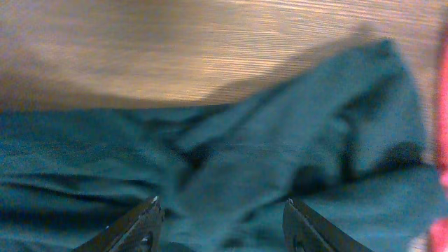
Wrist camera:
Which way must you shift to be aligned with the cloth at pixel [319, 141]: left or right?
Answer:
Pretty sure it's right.
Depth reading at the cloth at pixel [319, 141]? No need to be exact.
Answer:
Roughly 8 inches from the viewpoint.
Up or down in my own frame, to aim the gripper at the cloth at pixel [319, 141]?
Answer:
Move the gripper down.
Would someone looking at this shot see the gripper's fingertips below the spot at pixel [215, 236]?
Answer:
No.
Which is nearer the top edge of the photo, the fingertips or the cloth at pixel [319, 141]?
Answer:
The cloth at pixel [319, 141] is closer to the top edge than the fingertips.
